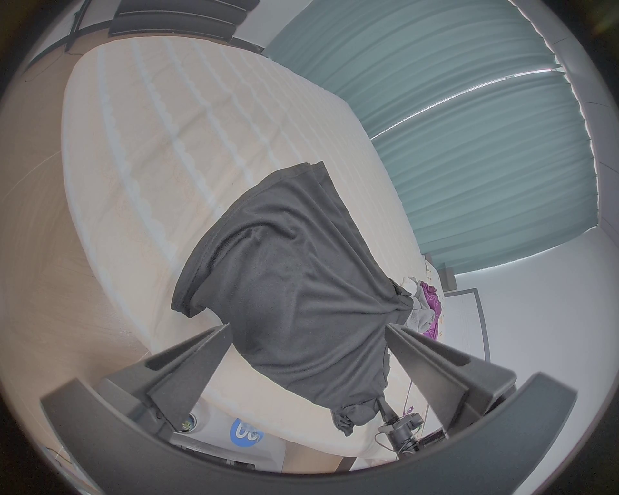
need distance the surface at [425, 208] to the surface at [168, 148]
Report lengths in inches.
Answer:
70.8 inches
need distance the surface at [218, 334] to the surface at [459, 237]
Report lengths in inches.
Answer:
78.8 inches
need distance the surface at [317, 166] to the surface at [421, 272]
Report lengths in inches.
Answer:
44.6 inches
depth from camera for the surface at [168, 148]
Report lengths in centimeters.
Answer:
15.1 centimeters
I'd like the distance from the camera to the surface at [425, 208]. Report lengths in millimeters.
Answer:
1376 millimeters
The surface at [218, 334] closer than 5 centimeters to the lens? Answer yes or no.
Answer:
no
